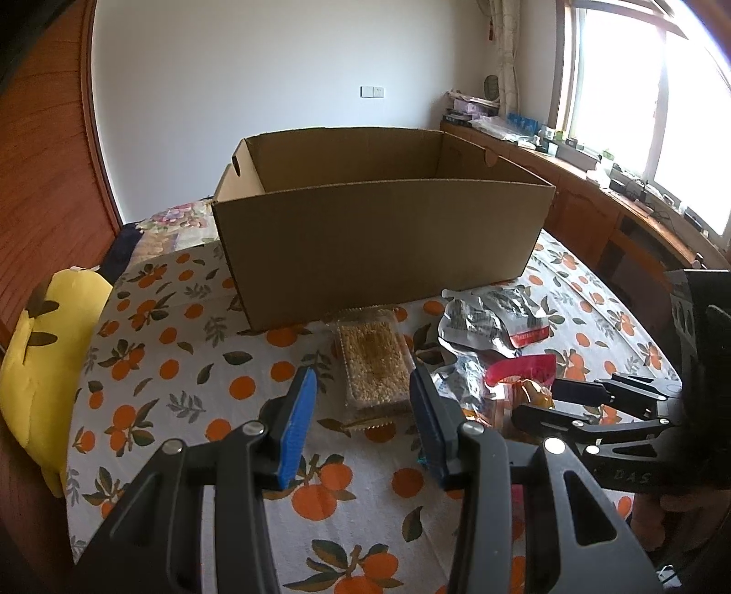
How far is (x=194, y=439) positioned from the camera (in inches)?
6.15

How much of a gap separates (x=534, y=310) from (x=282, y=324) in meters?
0.241

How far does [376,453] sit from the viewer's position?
0.164 m

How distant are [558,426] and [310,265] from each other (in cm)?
19.7

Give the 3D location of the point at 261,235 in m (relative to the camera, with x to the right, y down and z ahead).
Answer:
(-0.065, -0.044, 0.168)

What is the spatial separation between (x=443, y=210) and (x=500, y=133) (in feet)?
5.684

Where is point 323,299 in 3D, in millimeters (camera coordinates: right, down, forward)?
(-32, -3, 228)

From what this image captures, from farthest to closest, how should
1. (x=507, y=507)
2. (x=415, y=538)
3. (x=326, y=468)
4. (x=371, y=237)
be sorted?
(x=371, y=237) → (x=326, y=468) → (x=415, y=538) → (x=507, y=507)

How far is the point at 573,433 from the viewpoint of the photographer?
0.110 m

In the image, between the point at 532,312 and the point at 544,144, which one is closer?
the point at 532,312

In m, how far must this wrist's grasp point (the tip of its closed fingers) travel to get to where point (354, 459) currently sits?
0.072

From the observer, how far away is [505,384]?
178 millimetres

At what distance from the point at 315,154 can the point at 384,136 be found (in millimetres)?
102

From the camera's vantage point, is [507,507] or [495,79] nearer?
[507,507]

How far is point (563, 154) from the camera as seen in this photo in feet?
4.131

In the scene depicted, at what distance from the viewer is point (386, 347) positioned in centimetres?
20.5

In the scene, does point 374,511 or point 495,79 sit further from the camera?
point 495,79

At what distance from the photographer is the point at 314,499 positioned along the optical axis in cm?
13.9

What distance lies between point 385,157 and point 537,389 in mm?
362

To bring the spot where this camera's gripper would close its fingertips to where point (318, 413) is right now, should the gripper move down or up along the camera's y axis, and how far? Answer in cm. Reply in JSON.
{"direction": "down", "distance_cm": 4.2}

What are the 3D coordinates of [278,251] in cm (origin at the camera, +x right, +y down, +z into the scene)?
(-5.7, -3.5, 18.2)

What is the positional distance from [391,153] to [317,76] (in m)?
1.655

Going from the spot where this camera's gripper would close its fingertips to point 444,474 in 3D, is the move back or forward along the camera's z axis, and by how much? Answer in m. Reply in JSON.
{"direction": "back", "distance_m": 0.066}

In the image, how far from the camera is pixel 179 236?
2.637ft

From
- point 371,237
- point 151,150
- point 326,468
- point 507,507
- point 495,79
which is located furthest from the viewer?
point 495,79

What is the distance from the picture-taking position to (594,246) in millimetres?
1005

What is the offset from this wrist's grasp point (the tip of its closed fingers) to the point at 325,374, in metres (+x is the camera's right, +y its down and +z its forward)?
(-0.028, 0.019, 0.076)
